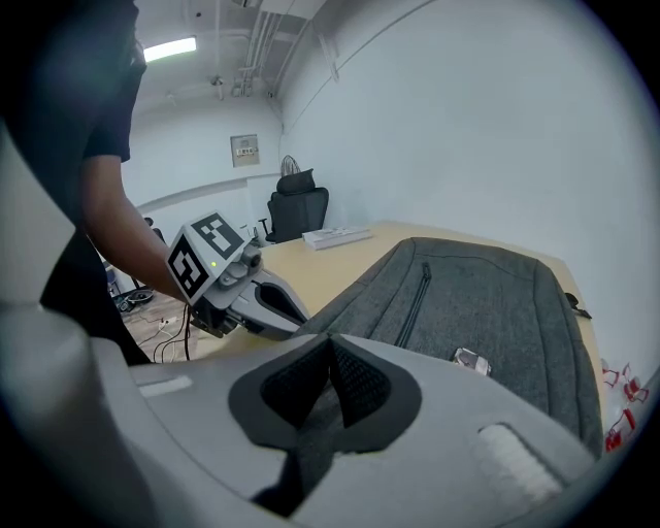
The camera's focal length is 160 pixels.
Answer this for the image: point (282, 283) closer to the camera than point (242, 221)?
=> yep
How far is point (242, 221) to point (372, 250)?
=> around 254.8 centimeters
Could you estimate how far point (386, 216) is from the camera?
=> around 102.6 centimeters
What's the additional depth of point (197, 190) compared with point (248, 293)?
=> around 173.4 centimeters
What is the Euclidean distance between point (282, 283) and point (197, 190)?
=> around 283.8 centimeters
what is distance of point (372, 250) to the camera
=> around 51.2 centimeters
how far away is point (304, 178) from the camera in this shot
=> around 100.3 centimeters
